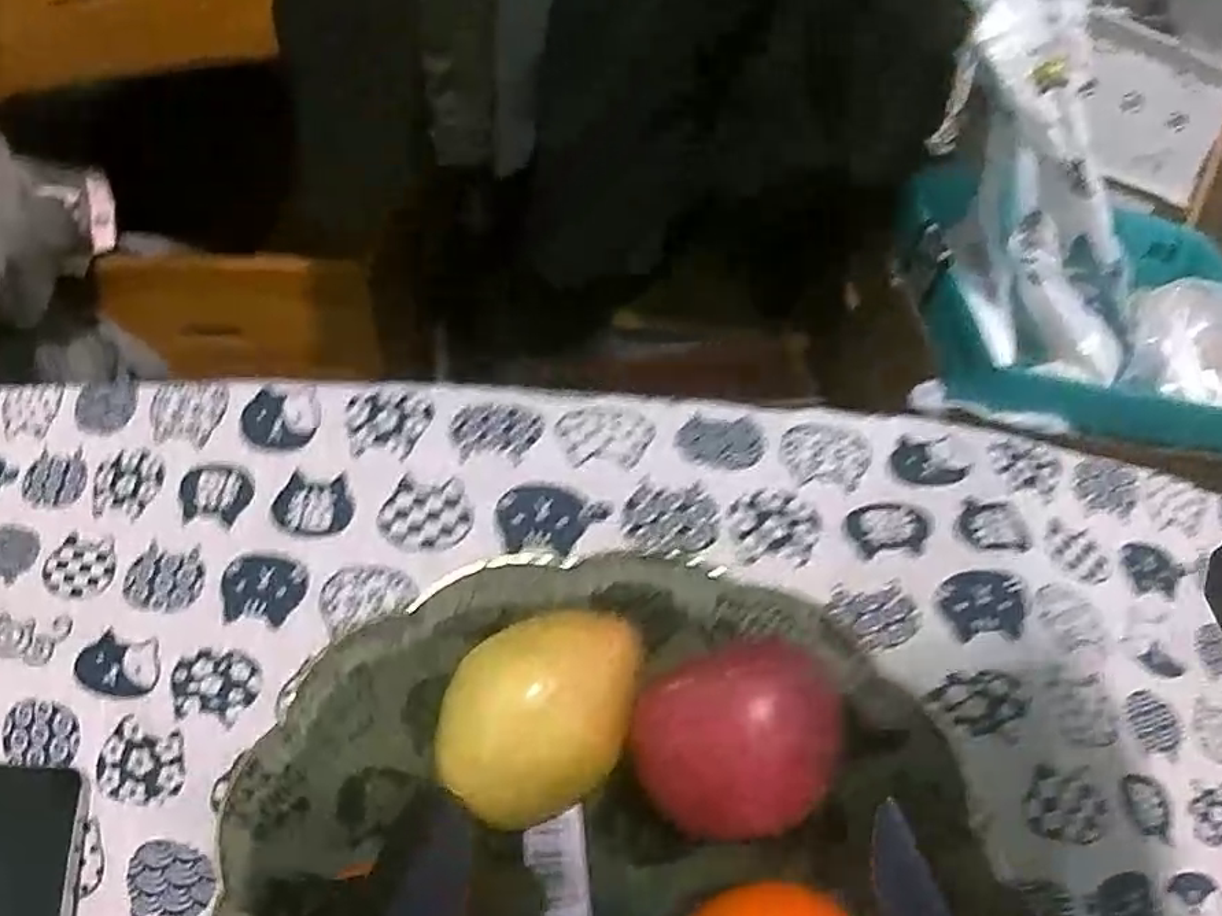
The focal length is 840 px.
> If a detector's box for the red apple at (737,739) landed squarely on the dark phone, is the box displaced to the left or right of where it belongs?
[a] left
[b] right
a
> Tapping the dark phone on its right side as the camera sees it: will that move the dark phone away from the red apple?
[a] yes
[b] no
a
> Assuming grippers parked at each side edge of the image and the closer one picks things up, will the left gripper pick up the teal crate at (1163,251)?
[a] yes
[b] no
b
